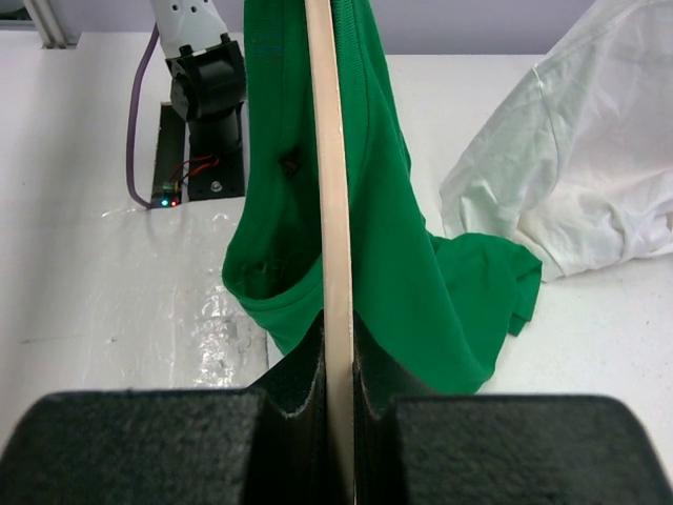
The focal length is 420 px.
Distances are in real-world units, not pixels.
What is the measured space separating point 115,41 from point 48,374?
575mm

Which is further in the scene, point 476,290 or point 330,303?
point 476,290

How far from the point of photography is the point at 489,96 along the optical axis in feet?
2.370

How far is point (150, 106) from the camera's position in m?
0.612

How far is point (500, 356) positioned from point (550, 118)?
0.250 metres

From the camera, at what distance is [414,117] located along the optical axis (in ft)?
2.185

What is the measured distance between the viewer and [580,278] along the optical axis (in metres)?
0.516

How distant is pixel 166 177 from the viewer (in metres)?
0.535

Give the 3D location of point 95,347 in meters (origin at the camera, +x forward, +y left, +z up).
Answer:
(0.403, 0.246, -0.087)

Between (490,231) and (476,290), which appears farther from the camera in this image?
(490,231)

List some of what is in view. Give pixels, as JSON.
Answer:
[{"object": "green cloth", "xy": [394, 253]}]

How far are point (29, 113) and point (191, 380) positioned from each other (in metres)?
0.476

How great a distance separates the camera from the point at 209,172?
0.534 m

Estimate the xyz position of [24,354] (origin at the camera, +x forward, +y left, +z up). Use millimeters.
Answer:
(393, 308, -91)

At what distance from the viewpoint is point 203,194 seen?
1.700 ft

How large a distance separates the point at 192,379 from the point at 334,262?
0.349m

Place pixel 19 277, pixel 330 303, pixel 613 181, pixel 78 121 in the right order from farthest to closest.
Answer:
1. pixel 78 121
2. pixel 613 181
3. pixel 19 277
4. pixel 330 303

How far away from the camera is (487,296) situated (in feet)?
1.438
